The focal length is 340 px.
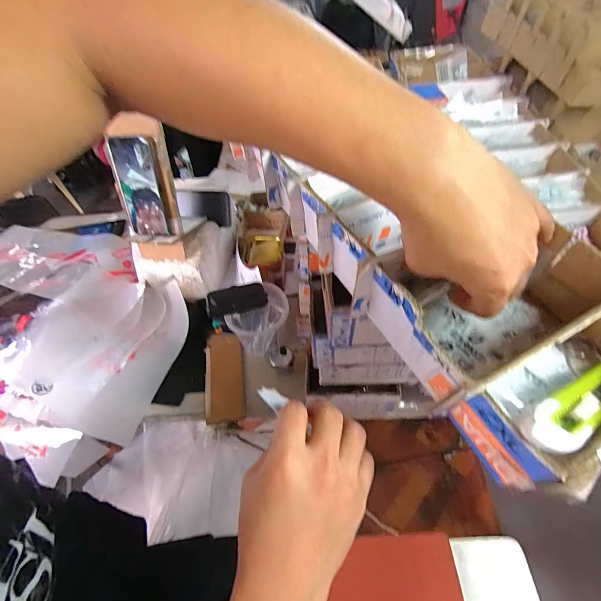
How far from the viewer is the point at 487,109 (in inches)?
22.12

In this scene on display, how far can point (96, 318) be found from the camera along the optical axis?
0.663 m

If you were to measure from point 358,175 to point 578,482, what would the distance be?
206mm

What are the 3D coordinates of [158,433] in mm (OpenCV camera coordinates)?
(-562, 528, 1313)

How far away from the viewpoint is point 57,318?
658mm

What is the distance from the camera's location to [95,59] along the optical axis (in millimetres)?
190

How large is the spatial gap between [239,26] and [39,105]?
10.7 centimetres

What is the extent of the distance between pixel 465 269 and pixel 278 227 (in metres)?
0.714

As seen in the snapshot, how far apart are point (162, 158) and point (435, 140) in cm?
53.2

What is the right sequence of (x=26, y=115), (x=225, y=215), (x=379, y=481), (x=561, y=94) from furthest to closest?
(x=379, y=481) → (x=225, y=215) → (x=561, y=94) → (x=26, y=115)

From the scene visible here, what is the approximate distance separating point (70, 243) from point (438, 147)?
100.0cm

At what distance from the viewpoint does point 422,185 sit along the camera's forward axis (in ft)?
0.646

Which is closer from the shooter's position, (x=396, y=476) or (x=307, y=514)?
(x=307, y=514)

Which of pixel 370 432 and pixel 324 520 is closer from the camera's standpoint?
pixel 324 520

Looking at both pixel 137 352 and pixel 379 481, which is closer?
pixel 137 352

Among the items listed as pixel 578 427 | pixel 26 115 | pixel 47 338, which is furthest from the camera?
pixel 47 338

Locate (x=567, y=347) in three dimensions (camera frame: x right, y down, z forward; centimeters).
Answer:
(22.6, 4.2, 29.2)

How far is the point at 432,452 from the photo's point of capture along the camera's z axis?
4.133 feet

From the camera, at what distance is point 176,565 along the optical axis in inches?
15.17

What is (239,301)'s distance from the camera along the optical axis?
0.621 m

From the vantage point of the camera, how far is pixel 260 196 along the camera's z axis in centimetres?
93.7

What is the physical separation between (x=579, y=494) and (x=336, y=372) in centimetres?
33.2

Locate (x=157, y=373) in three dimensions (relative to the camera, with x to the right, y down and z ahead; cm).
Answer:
(-26.6, 13.8, 62.6)
